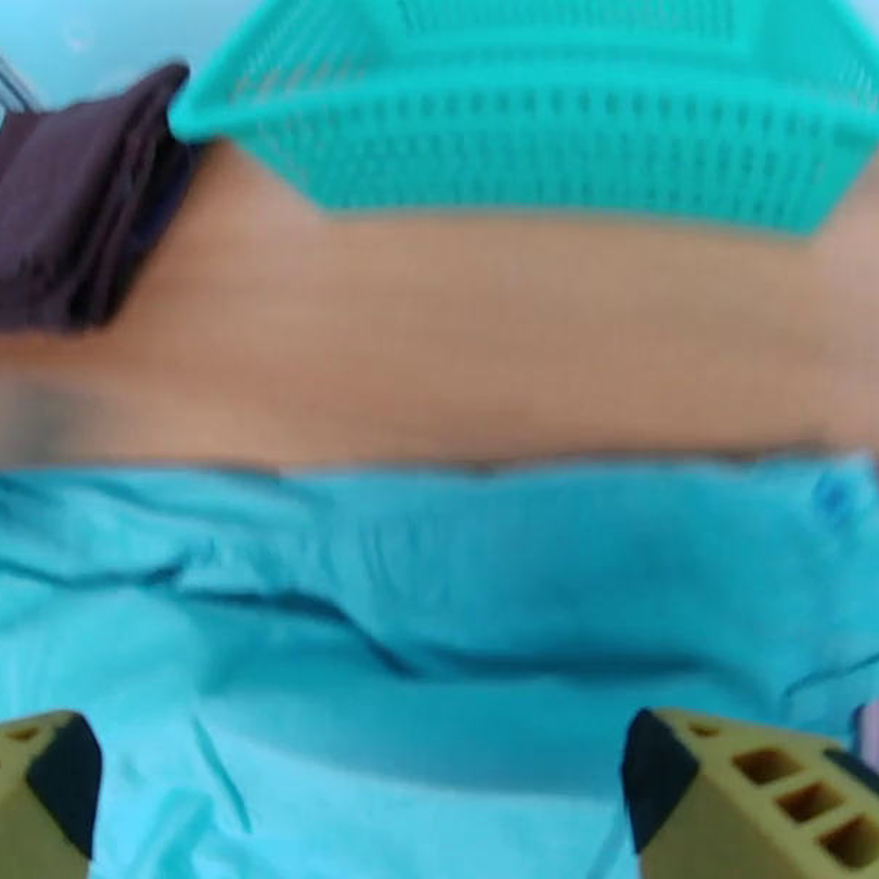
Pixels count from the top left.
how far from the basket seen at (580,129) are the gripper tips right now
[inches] The fingertips are 8.9 in from the basket seen at (580,129).
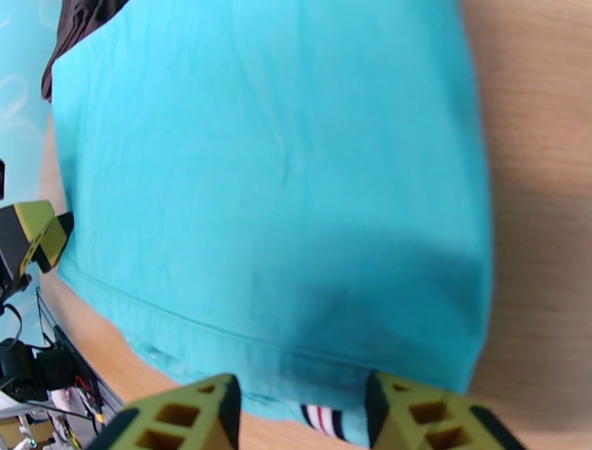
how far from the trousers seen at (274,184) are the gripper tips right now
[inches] The fingertips are 3.2 in from the trousers seen at (274,184).
